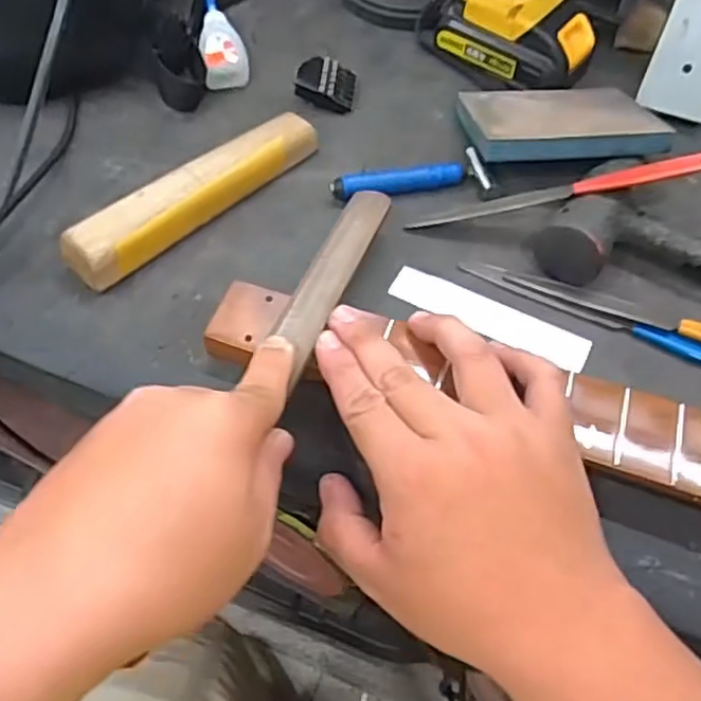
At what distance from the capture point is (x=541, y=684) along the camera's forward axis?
26.9 cm

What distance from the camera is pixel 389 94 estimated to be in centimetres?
52.3

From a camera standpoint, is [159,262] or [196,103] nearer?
[159,262]

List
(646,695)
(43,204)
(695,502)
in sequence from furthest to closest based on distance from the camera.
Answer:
(43,204) > (695,502) > (646,695)

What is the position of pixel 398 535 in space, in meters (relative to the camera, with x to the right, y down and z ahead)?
(0.021, 0.079, 0.295)

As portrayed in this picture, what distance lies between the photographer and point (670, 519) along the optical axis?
0.345 meters

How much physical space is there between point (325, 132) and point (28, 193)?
0.200 metres

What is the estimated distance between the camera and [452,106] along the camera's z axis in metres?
0.517

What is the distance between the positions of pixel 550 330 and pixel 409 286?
0.087m

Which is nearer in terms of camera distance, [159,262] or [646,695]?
[646,695]

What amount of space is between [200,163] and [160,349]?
0.402 feet

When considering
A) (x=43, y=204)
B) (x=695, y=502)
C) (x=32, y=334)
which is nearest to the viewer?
(x=695, y=502)

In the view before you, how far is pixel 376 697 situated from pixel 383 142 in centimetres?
82.1

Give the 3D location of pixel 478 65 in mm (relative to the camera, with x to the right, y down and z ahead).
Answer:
(97, -216, 537)

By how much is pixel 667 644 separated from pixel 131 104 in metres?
0.466

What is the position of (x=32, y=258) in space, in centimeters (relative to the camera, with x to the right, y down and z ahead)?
(-18.9, -5.4, 41.8)

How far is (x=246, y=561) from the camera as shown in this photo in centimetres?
25.6

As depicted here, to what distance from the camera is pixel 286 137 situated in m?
0.461

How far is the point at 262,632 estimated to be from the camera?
98.7 centimetres

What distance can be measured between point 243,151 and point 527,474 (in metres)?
0.272

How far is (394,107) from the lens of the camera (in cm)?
51.6

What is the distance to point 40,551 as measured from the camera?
8.80 inches

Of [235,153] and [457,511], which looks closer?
[457,511]
